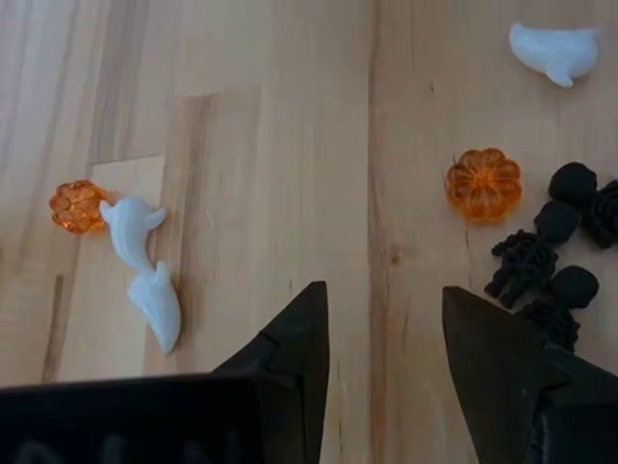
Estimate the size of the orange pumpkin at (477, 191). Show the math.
Physical size ≈ 2.3 cm
Endpoints: (457, 212), (511, 159)
Apparent size = √((511 − 457)² + (212 − 159)²) = 76 px
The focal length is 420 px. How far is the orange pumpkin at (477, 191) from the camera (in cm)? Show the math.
Depth = focal length × physical size ÷ apparent size = 420 × 2.3 ÷ 76 = 12.7 cm
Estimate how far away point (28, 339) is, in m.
0.181
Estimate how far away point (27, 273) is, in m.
0.189
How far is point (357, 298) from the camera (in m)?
0.142
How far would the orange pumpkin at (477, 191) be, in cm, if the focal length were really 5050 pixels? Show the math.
Depth = focal length × physical size ÷ apparent size = 5050 × 2.3 ÷ 76 = 152.8 cm
